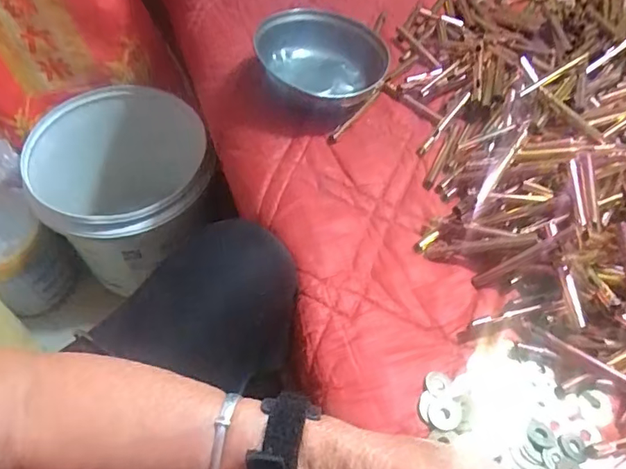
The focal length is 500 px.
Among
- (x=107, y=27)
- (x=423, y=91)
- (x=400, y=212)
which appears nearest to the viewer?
(x=400, y=212)

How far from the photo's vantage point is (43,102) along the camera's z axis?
0.786 metres

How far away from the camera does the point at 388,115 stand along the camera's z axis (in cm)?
52.1

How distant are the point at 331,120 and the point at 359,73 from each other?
84 mm

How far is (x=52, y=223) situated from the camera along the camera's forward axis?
27.46 inches

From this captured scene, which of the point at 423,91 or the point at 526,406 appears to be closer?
the point at 526,406

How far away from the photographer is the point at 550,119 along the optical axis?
0.476 metres

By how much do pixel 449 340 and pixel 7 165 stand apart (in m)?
0.748

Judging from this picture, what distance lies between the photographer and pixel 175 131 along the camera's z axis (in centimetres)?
80.7

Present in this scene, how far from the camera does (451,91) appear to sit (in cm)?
53.6

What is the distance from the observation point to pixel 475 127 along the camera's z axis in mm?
508

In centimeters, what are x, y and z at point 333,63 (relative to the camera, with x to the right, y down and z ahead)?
(2.3, -19.2, 55.5)

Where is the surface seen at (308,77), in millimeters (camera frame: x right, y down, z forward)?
(-5, -177, 558)

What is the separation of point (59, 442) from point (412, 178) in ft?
1.180

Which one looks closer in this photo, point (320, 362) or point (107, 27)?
point (320, 362)

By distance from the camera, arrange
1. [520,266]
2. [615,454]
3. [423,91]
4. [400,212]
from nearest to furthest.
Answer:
[615,454] → [520,266] → [400,212] → [423,91]

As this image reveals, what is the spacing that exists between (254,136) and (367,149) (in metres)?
0.117

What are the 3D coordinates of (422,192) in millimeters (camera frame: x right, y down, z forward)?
(104, -40, 473)

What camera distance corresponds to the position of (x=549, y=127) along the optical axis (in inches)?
18.88

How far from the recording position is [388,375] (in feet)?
1.223

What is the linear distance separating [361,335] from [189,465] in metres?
0.160

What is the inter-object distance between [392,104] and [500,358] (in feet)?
0.928

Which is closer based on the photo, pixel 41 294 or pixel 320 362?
pixel 320 362
